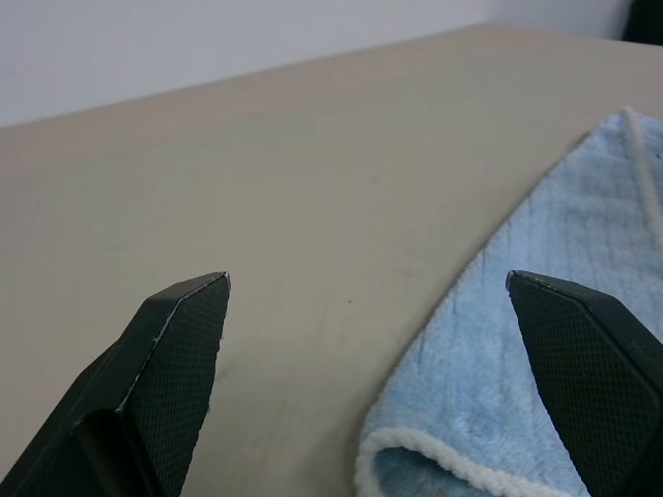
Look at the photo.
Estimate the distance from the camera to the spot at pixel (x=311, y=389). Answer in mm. The depth of the spot at pixel (x=311, y=389) is 188 mm.
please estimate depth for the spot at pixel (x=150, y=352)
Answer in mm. In this image, the depth of the spot at pixel (x=150, y=352) is roughly 64 mm.
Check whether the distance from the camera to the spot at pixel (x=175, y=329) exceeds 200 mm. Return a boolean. false
